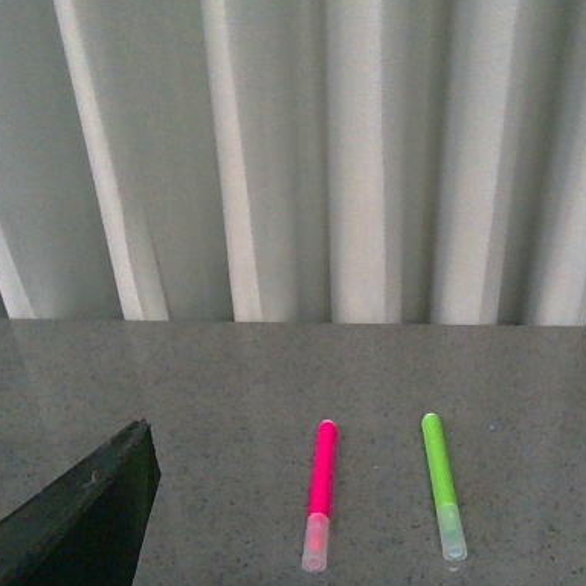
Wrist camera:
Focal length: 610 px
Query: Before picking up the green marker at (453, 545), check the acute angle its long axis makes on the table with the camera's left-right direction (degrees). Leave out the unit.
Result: 86
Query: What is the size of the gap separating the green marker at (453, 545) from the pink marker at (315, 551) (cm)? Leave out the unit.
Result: 7
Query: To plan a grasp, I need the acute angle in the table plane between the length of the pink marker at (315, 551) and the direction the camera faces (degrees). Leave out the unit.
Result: 8
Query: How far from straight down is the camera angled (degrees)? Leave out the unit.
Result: 62
